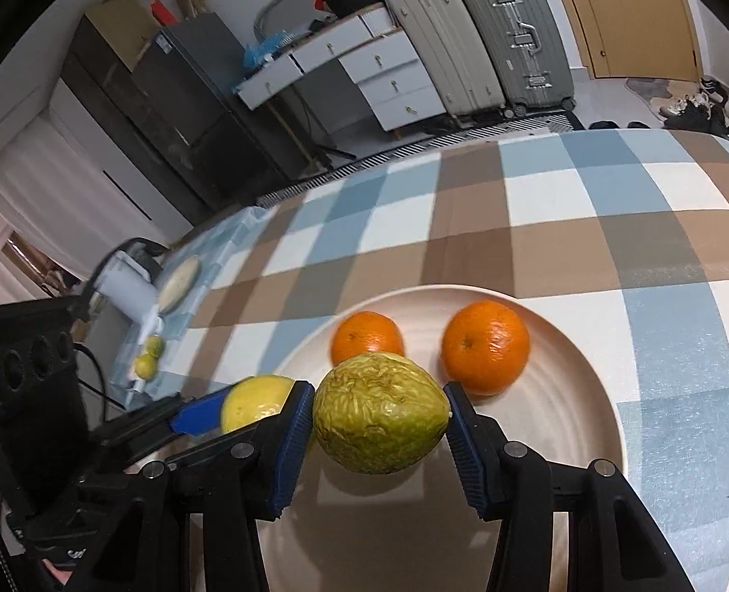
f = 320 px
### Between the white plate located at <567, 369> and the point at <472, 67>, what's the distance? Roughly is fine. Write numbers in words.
One hundred forty-seven centimetres.

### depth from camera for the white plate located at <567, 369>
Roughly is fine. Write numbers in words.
Eleven centimetres.

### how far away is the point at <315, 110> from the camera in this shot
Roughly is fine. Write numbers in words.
One hundred eighty-seven centimetres.

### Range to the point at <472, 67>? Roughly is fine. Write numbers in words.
One hundred six centimetres.

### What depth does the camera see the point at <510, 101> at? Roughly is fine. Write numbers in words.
One hundred fourteen centimetres.

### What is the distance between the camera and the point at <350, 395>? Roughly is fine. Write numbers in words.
Ten centimetres.

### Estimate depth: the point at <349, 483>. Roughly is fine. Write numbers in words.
Fourteen centimetres.

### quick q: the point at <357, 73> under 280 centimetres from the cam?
Yes.

